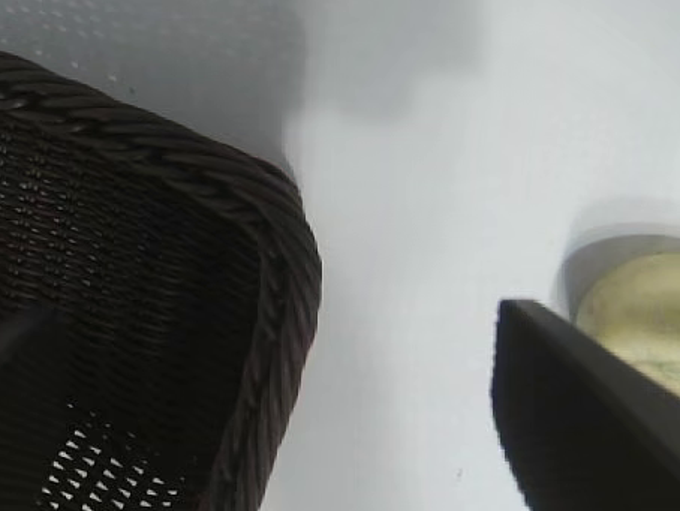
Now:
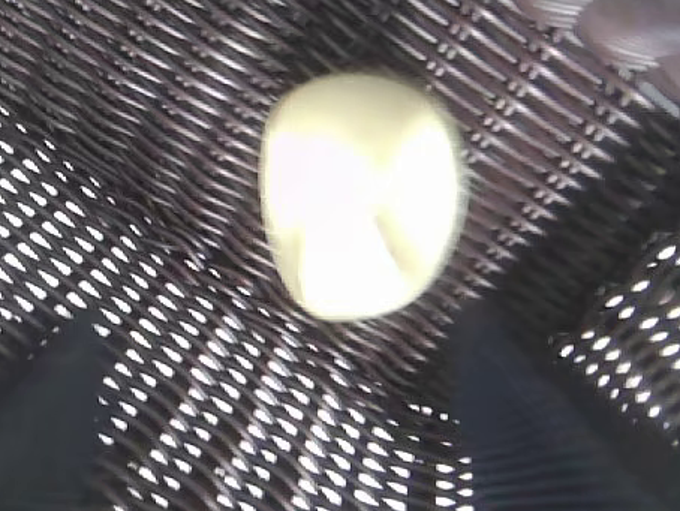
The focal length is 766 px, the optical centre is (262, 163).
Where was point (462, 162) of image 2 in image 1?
hidden
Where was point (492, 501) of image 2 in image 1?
on the gripper
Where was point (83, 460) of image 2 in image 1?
on the gripper
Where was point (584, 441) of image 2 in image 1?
on the gripper
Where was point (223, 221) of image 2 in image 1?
hidden
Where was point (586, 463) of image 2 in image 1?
on the gripper
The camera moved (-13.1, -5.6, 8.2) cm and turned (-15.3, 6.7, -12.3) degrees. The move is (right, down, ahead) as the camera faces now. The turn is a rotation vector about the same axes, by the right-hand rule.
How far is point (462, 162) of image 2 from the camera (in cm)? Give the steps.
In image 1: hidden, so can't triangulate
Estimated depth ~ 22.0 cm
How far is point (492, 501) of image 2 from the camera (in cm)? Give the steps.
In image 1: it moves with the camera, so can't triangulate
Estimated depth ~ 7.6 cm
